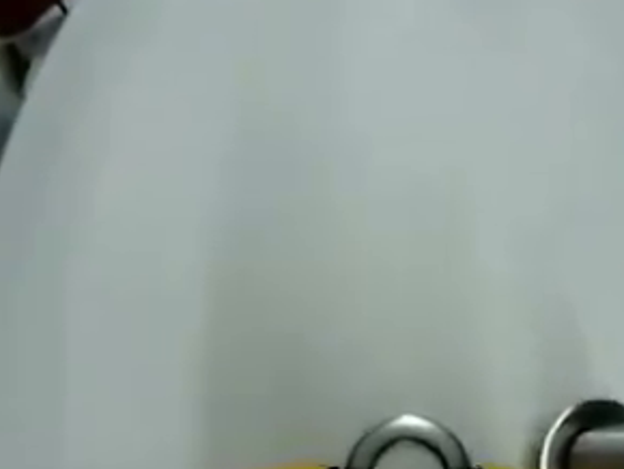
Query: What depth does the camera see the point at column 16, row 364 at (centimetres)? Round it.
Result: It's 15 centimetres away.
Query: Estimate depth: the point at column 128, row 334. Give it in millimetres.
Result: I'd say 148 millimetres.
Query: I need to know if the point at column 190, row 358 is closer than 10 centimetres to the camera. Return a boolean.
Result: false
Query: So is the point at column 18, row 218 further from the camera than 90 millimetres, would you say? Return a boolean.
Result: true
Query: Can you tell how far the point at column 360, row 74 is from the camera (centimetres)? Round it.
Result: 18 centimetres or so.
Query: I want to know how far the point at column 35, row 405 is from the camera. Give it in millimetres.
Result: The point at column 35, row 405 sits about 143 millimetres away.
